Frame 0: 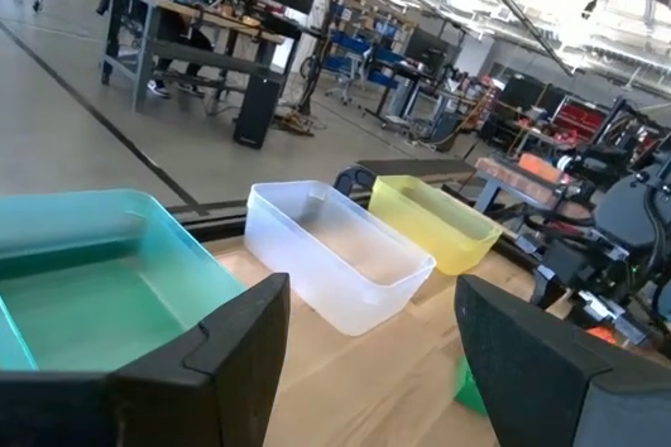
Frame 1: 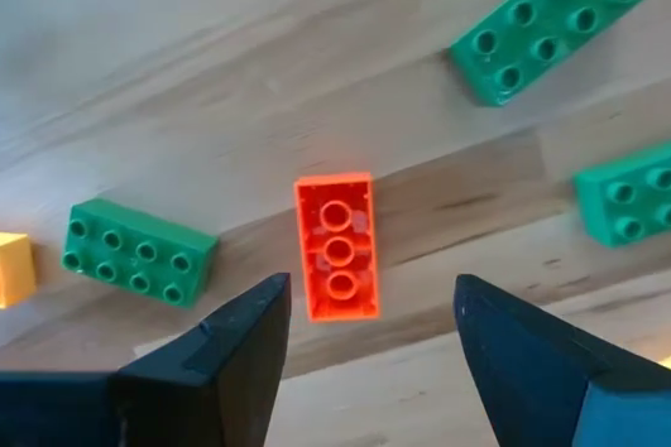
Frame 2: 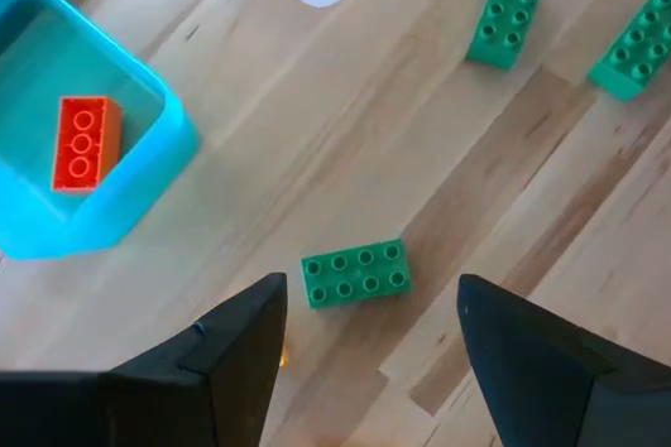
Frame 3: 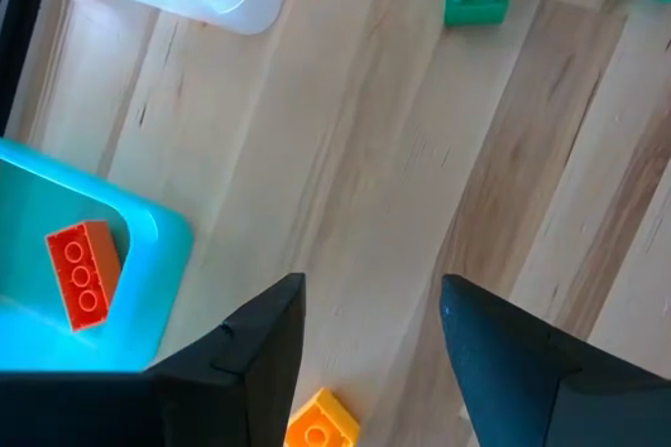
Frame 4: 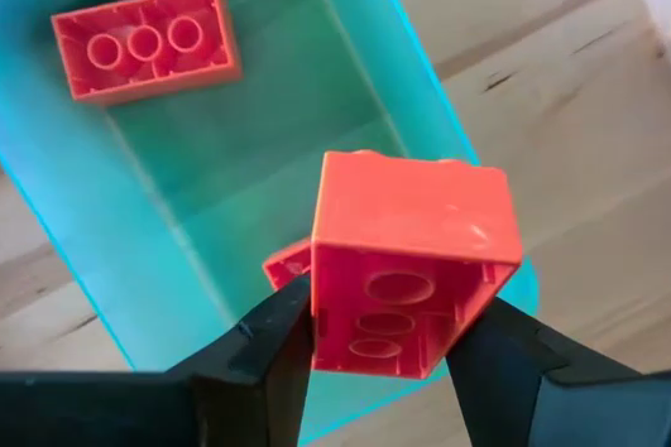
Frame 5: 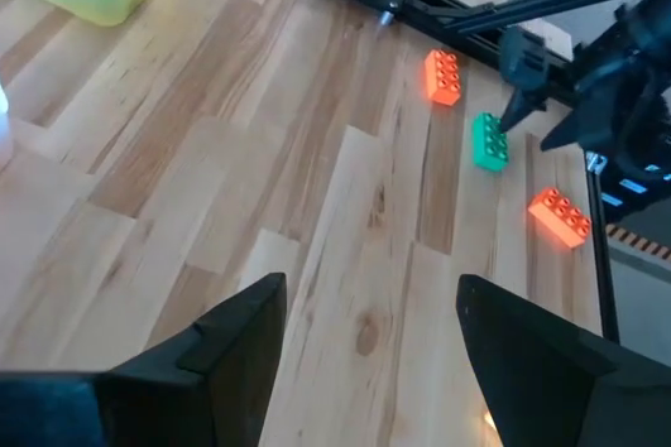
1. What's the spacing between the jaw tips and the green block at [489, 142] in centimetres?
38.7
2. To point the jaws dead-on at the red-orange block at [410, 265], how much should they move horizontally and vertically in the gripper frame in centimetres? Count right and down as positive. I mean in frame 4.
(+0.1, -2.6)
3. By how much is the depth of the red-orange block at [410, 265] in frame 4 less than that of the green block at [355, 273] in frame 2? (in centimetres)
17.9
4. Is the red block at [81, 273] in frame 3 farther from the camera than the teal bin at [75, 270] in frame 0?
No.
